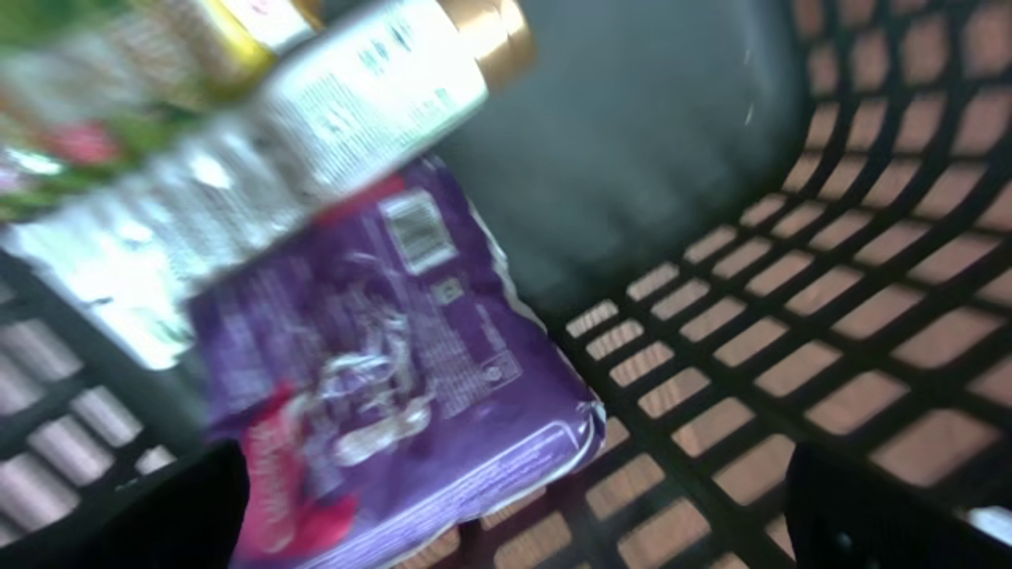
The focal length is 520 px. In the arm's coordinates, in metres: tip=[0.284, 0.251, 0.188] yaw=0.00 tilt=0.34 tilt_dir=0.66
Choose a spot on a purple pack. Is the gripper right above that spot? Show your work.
Purple pack: pixel (402, 402)
Where the gripper would land: (437, 326)
Offset right in the image ≈ -0.013 m
Offset up in the image ≈ -0.020 m
Image right, in the arm's axes = (cos(yaw), sin(yaw)) = (cos(0.00), sin(0.00)) = (1.000, 0.000)
Image up, in the arm's axes = (-sin(yaw), cos(yaw)) = (0.000, 1.000)
Move = offset right × image right + offset up × image up = -0.013 × (1.000, 0.000) + (-0.020) × (0.000, 1.000) = (-0.013, -0.020) m
Target = tip + move = (0.284, 0.251) + (-0.013, -0.020) = (0.271, 0.231) m
Length of the move = √((-0.013)² + (-0.020)²) = 0.024 m
Lined up (within 0.02 m)? 0.024 ≥ 0.02, so no
